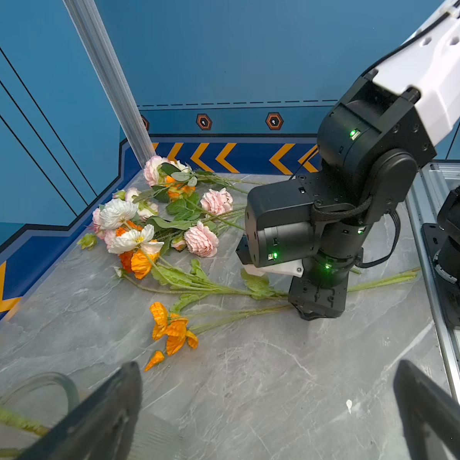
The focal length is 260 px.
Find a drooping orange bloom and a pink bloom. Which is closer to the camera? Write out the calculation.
Drooping orange bloom: at (140, 263), depth ≈ 42.7 cm
Pink bloom: at (201, 240), depth ≈ 48.8 cm
Comparison: 42.7 < 48.8
Answer: drooping orange bloom
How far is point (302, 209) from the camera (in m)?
0.222
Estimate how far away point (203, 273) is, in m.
0.468
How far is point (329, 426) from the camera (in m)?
0.312
